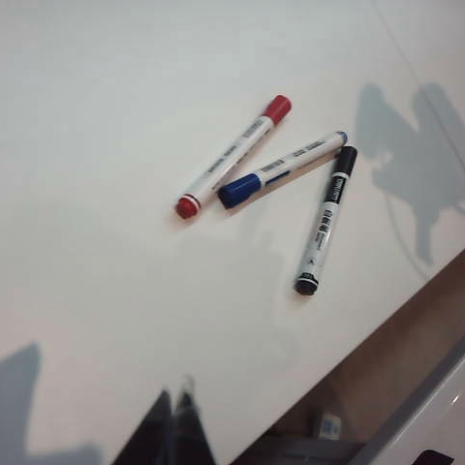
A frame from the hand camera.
- gripper approach offset of the black-capped marker at column 306, row 286: 0.204 m
- approach-axis distance from the fingertips to the blue-capped marker at column 234, row 193: 0.225 m
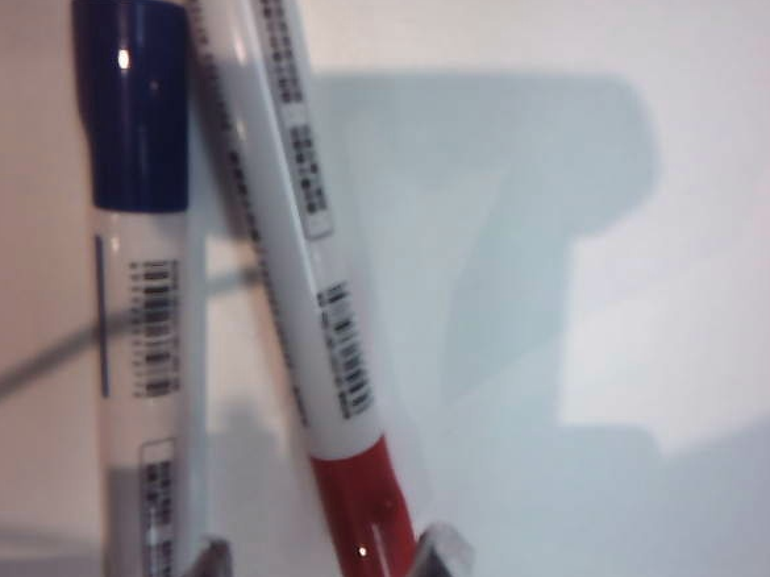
- gripper approach offset of the blue-capped marker at column 129, row 37: 0.032 m
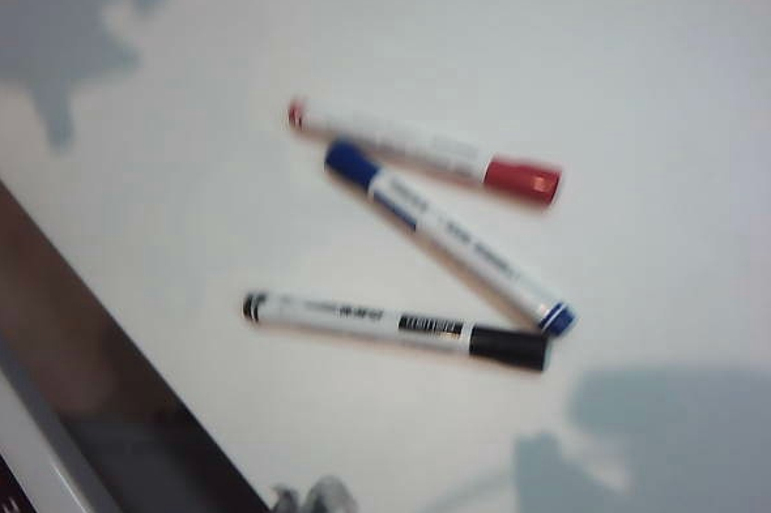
- gripper approach offset of the blue-capped marker at column 383, row 187: 0.204 m
